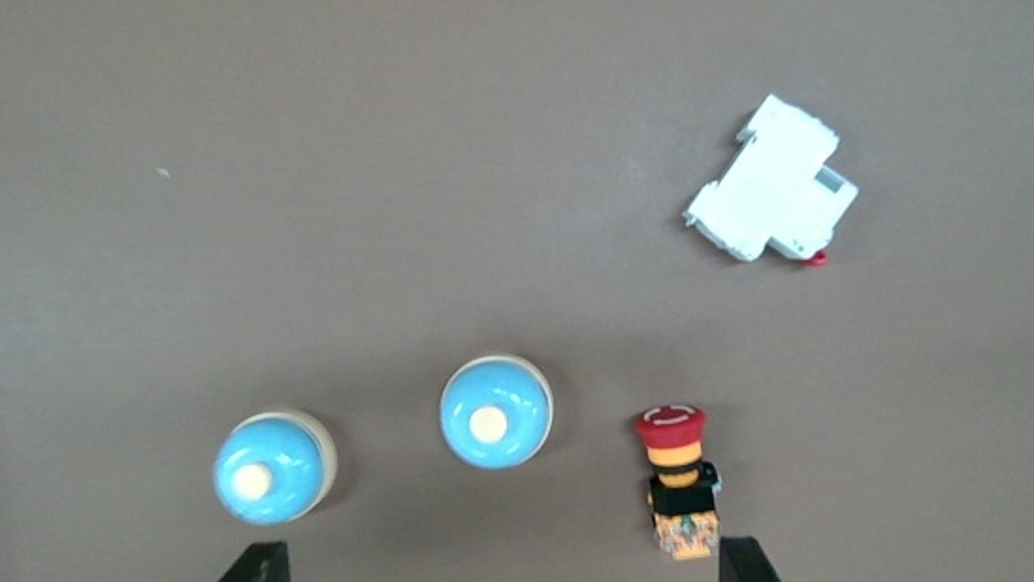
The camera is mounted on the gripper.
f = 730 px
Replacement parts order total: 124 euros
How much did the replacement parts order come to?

The replacement parts order came to 124 euros.

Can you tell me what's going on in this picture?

Two round blue-topped objects with white centres, a red emergency stop button and a white circuit breaker lie spread out on a plain grey-brown surface, with dark gripper tips at the bottom edge.

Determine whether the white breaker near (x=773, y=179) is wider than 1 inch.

yes

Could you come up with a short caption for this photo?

Electrical parts and blue-topped objects

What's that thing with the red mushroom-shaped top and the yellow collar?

An emergency stop button

